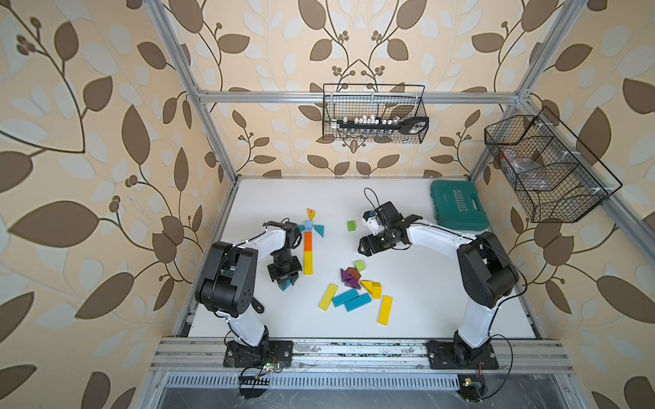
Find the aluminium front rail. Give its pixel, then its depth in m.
(531, 357), 0.760 m
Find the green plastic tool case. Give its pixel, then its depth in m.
(458, 205), 1.056 m
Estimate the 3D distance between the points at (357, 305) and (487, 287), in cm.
46.0
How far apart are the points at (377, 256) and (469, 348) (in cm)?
34.6
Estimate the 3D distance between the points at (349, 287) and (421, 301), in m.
0.25
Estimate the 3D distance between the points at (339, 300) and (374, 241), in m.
0.23
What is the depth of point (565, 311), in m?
0.76
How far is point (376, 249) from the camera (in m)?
0.84
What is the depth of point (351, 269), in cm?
92.3
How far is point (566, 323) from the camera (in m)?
0.76
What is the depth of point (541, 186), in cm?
75.4
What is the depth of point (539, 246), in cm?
86.5
